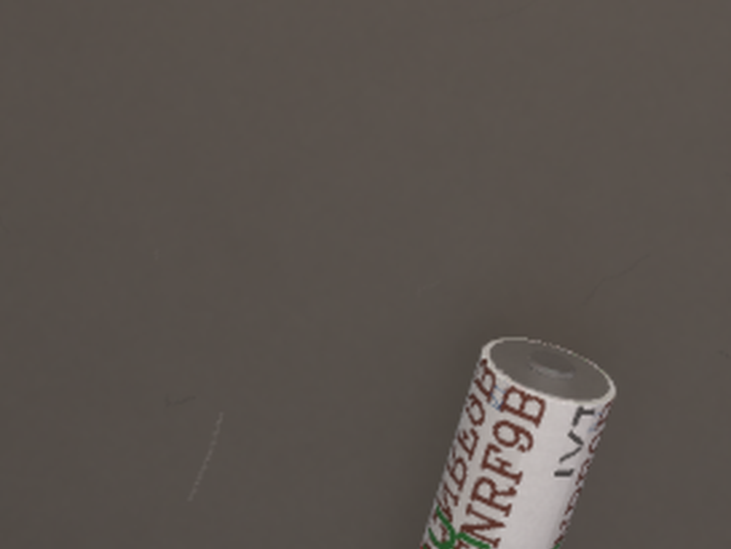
In this picture, how far from the camera is the surface at (x=577, y=309) in centimeters? Round it. Return JSON.
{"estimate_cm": 19}
Let me know the depth of the surface at (x=627, y=333). In centimeters, please. Round it. Return JSON.
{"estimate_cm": 19}
Tell me how far into the scene the surface at (x=694, y=362) sits, measured from the camera. In centimeters, please. Round it. Return JSON.
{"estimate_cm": 19}
What distance is the surface at (x=277, y=4) from the camera at in centimeters? Round it. Return JSON.
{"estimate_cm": 18}
I'd like the distance from the camera to the surface at (x=20, y=255). In centimeters, please. Round it. Return JSON.
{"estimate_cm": 19}
